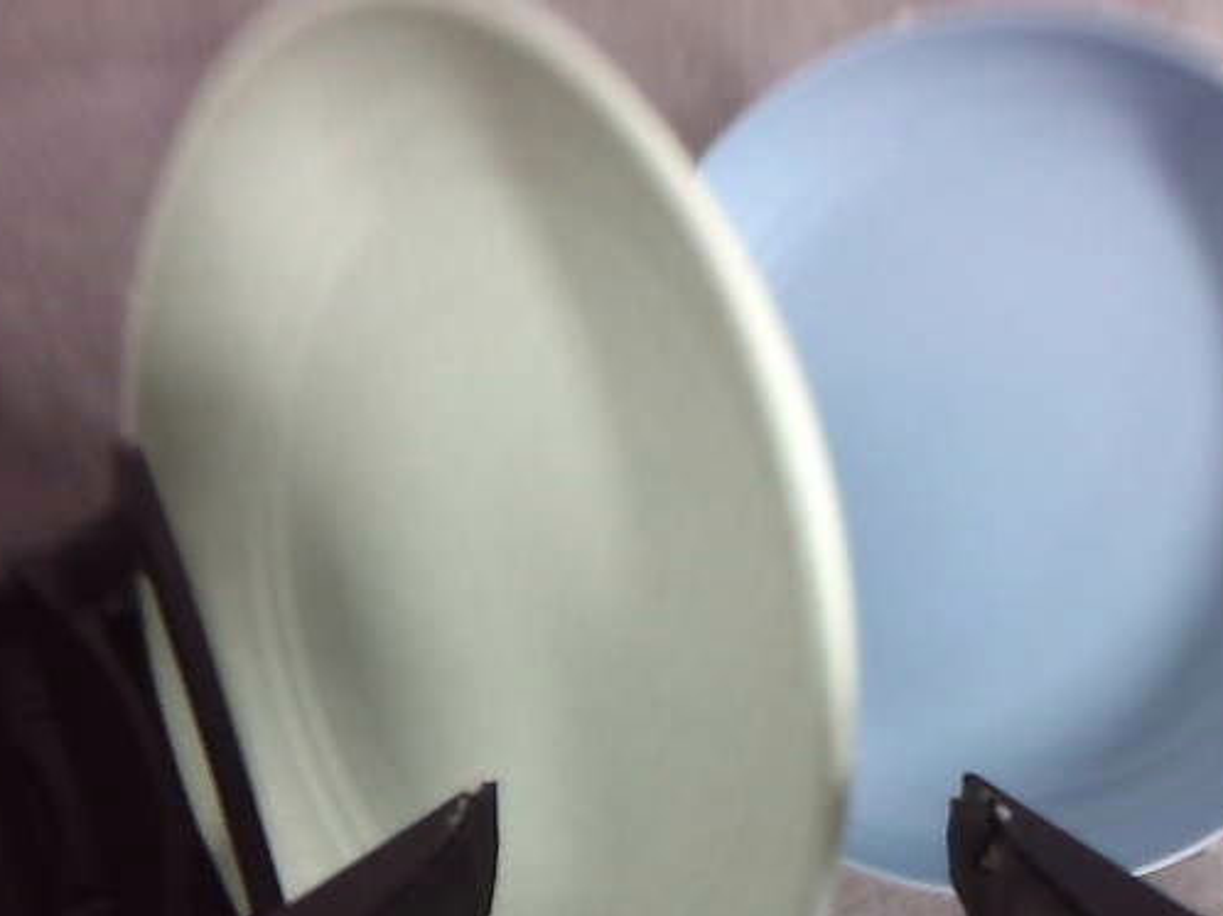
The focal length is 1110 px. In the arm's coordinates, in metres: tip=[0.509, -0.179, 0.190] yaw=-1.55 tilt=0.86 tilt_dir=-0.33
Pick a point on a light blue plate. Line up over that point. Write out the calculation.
Light blue plate: pixel (1094, 318)
Where the gripper would land: (613, 886)
Offset right in the image ≈ 0.105 m
Offset up in the image ≈ 0.131 m
Image right, in the arm's axes = (cos(yaw), sin(yaw)) = (cos(-1.55), sin(-1.55)) = (0.021, -1.000)
Image up, in the arm's axes = (-sin(yaw), cos(yaw)) = (1.000, 0.021)
Move = offset right × image right + offset up × image up = 0.105 × (0.021, -1.000) + 0.131 × (1.000, 0.021) = (0.133, -0.102) m
New position = tip + move = (0.509, -0.179) + (0.133, -0.102) = (0.642, -0.281) m
Distance to move = √(0.133² + (-0.102)²) = 0.168 m
Lined up to begin with (within 0.02 m)? 0.168 ≥ 0.02, so no
